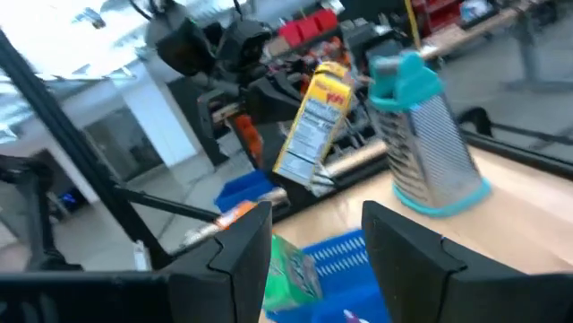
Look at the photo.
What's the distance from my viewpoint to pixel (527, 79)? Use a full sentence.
Pixel (527, 79) sits 8.6 ft from the camera.
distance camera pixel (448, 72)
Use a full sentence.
The estimated depth of pixel (448, 72) from the camera is 13.6 ft.
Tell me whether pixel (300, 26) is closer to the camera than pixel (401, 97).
No
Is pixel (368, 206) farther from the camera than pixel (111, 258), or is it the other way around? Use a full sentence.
Out of pixel (368, 206) and pixel (111, 258), the one further from the camera is pixel (111, 258).
